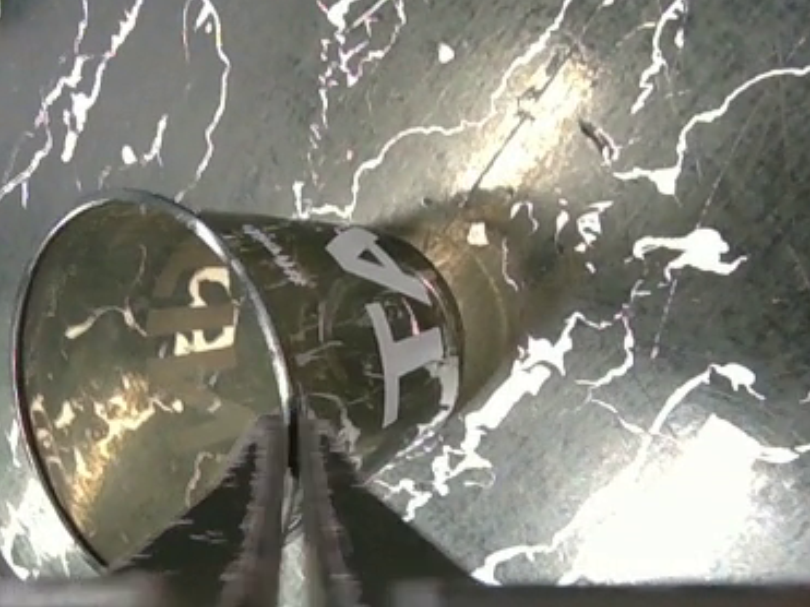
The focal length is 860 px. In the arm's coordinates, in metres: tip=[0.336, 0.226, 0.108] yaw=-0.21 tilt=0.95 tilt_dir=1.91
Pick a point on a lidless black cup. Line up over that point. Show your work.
Lidless black cup: pixel (173, 324)
Going straight down, the gripper lands at: (323, 424)
Error right in the image ≈ -0.062 m
Error up in the image ≈ 0.013 m
Image right, in the arm's axes = (cos(yaw), sin(yaw)) = (cos(-0.21), sin(-0.21)) = (0.978, -0.208)
Image up, in the arm's axes = (-sin(yaw), cos(yaw)) = (0.208, 0.978)
Move = error right · image right + error up · image up = -0.062 · (0.978, -0.208) + 0.013 · (0.208, 0.978) = (-0.058, 0.026) m
Goal = tip + move = (0.336, 0.226) + (-0.058, 0.026) = (0.278, 0.252) m
Length of the move = √((-0.058)² + 0.026²) = 0.064 m
Already lined up (within 0.02 m)? 0.064 ≥ 0.02, so no
